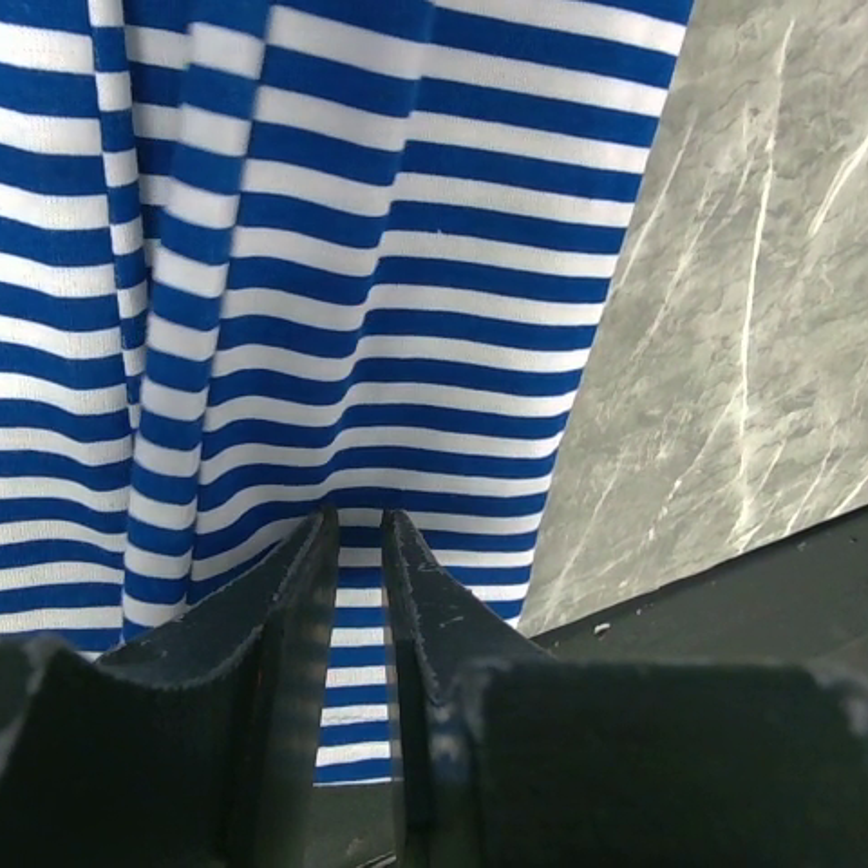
Please estimate how far the striped cloth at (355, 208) lies ahead of the gripper tips along its pointing axis.

2.3 centimeters

am I lined up on the striped cloth to within 3.8 centimeters

No

